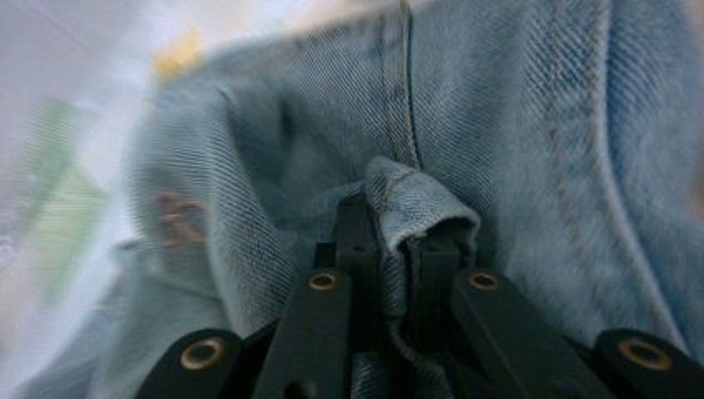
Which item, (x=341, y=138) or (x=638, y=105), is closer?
(x=638, y=105)

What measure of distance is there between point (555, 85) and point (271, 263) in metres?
0.09

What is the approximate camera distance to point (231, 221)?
3.76 inches

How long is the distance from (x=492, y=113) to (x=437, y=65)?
30 mm

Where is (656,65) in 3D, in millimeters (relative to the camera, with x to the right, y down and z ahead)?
(72, -32, 85)

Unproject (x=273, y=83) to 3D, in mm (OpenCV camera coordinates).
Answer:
(-34, -49, 154)

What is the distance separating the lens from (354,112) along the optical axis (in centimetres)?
14.4

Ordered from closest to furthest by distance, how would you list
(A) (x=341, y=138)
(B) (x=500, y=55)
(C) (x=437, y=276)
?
(C) (x=437, y=276) → (B) (x=500, y=55) → (A) (x=341, y=138)

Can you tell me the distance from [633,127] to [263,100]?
0.12 meters

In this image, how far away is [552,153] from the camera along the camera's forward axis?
0.09m

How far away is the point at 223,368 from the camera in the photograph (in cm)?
5.4

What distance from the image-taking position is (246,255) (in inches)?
3.67

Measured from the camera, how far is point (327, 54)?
0.15 m

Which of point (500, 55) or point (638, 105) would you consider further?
point (500, 55)

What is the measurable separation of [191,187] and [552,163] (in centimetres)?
10.6

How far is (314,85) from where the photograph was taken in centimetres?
15.2

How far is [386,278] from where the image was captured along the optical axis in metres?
0.08
